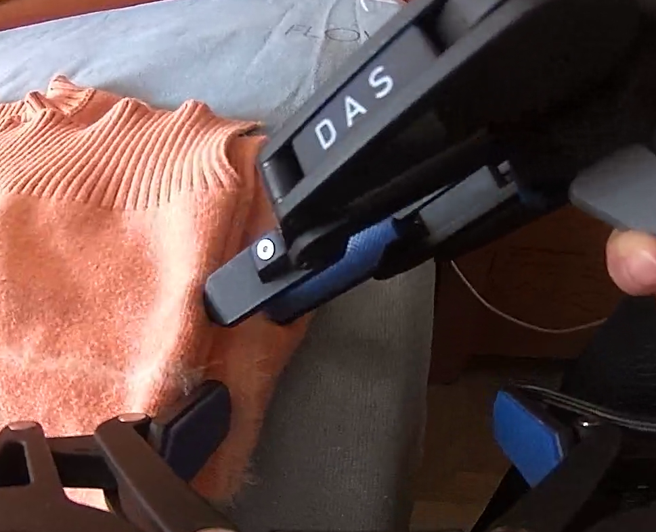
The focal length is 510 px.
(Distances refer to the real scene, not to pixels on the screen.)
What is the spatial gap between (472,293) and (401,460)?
369 millimetres

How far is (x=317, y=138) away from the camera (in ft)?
0.314

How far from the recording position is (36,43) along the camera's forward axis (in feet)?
1.459

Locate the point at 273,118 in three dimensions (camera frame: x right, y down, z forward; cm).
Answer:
(-3.1, -8.2, 27.4)

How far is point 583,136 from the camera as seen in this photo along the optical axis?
0.324ft

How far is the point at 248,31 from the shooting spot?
369mm

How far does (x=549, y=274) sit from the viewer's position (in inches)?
18.48

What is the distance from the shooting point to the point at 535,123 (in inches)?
3.84

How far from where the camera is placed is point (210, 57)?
339 mm

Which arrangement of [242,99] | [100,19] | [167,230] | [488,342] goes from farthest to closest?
[488,342] → [100,19] → [242,99] → [167,230]

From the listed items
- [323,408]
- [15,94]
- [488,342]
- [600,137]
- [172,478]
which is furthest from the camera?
[488,342]

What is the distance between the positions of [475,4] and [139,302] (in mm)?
142

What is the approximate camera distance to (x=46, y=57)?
403 mm

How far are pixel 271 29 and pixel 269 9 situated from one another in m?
0.055

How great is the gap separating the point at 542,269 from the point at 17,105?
0.487 m

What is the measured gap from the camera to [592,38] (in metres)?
0.073

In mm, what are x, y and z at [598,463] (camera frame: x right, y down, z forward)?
(47, 34, 74)

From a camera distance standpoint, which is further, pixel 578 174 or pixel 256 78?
pixel 256 78

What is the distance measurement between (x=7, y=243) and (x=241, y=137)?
11.9 centimetres

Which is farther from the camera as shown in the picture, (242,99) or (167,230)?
(242,99)

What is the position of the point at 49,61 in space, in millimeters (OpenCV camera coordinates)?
(-264, -191, 394)

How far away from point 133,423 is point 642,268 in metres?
0.117

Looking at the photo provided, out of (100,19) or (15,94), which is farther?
(100,19)
